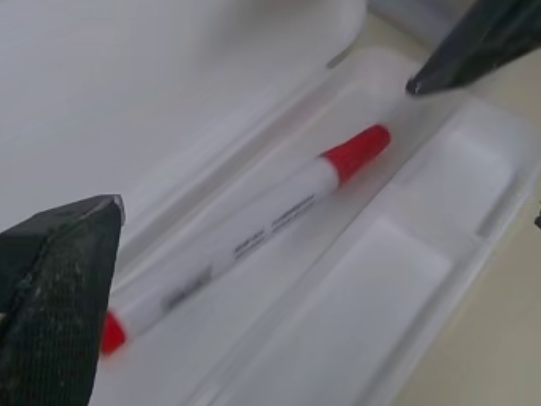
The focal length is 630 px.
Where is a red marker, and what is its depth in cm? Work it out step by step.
Pixel: (156, 292)
Edge pixels: (227, 217), (251, 251)
Size in the image = √((251 − 227)² + (251 − 217)²) = 42 px
True size ≈ 1.4 cm
Depth = focal length × true size ÷ size in the image = 630 × 1.4 ÷ 42 = 21.0 cm
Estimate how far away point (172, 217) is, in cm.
21.3
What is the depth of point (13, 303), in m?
0.066
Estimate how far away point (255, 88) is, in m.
0.244
